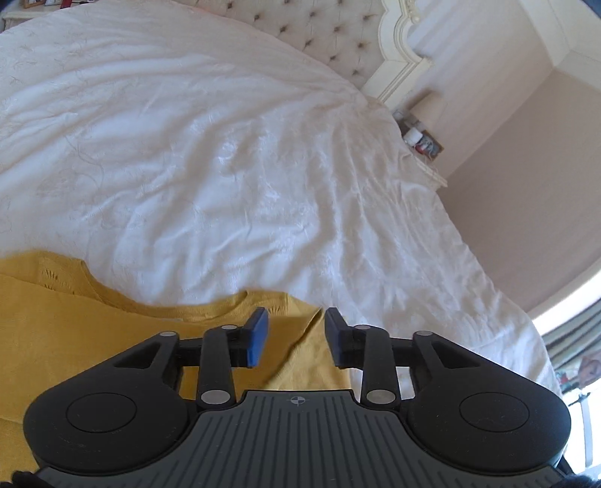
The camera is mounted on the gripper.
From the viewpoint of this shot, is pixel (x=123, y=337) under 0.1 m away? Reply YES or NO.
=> NO
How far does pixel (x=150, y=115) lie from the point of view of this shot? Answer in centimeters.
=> 38.8 cm
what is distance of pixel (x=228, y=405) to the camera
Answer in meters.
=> 0.059 m
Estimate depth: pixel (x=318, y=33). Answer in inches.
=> 44.5 in
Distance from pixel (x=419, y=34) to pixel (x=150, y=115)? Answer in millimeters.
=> 1648 mm
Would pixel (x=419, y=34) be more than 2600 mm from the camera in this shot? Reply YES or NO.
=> NO
